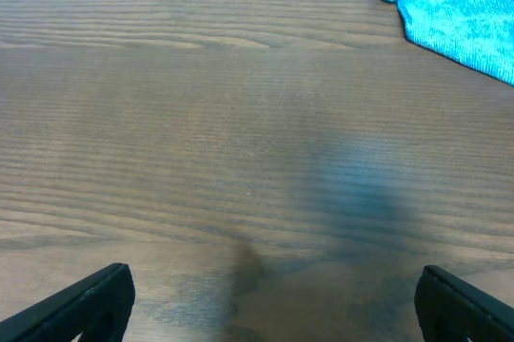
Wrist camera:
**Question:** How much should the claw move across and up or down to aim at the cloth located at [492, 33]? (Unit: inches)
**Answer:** right 7.5in; up 2.5in

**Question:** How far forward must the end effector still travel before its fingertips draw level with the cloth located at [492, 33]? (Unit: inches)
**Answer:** about 8.7in

